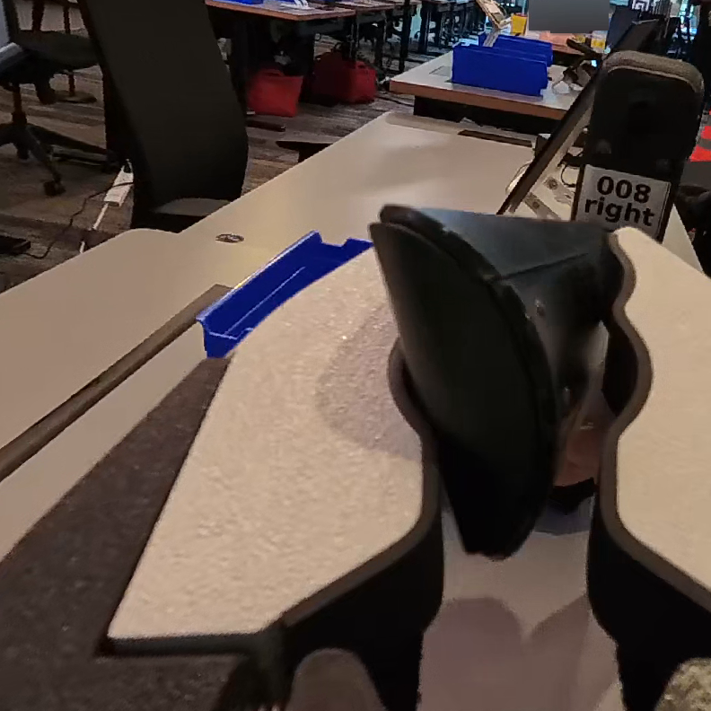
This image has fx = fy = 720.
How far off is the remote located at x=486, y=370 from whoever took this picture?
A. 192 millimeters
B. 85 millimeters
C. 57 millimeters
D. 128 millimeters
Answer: B.
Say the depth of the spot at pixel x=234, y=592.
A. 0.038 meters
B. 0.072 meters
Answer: B.
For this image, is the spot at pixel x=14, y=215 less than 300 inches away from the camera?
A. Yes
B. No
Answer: A.
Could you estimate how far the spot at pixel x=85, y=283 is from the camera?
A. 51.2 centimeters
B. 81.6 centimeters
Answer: B.
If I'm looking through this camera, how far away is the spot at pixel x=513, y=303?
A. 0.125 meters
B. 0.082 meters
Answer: B.
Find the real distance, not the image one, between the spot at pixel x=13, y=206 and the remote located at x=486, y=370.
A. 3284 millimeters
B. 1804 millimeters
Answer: A.
